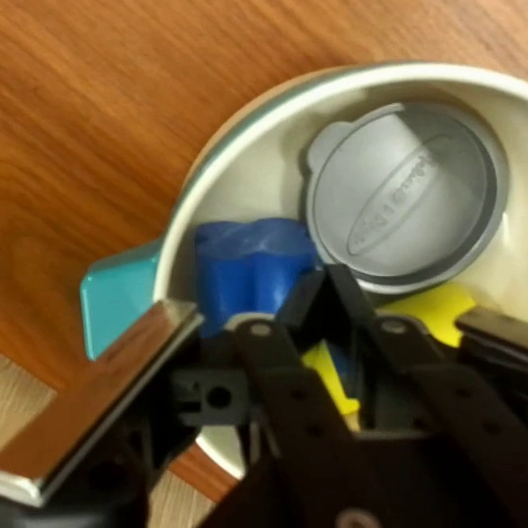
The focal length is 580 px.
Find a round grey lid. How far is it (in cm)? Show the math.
Position in the image: (409, 173)
Endpoints: (379, 109), (436, 283)
Apparent size = √((436 - 379)² + (283 - 109)²) = 183 px
Actual size ≈ 6.2 cm
Distance = focal length × actual size / apparent size = 580 × 6.2 / 183 = 19.7 cm
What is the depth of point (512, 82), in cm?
13.1
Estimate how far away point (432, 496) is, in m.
0.08
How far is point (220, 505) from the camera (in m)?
0.08
